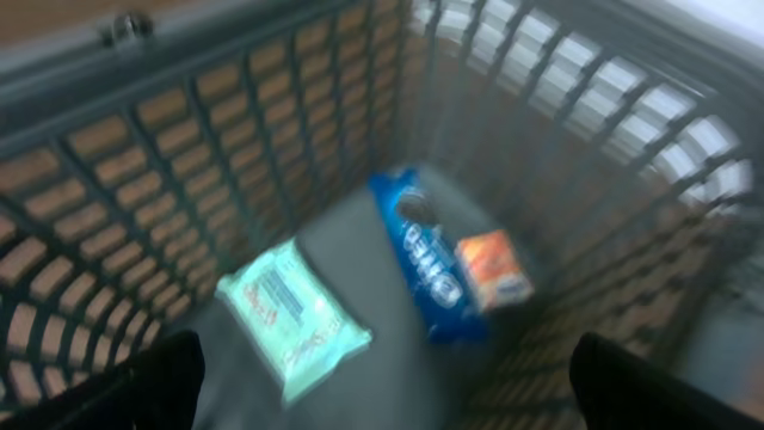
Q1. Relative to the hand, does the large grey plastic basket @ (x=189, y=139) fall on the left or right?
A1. Left.

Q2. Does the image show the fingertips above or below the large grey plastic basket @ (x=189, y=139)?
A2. Below.

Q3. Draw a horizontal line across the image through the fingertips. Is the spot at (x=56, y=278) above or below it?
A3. Above.

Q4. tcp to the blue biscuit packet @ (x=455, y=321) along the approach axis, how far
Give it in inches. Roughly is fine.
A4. 8 inches.

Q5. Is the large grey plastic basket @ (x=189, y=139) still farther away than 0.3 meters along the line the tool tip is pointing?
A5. No.

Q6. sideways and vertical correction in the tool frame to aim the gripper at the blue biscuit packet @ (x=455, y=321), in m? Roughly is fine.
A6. 0.06 meters right, then 0.17 meters down.

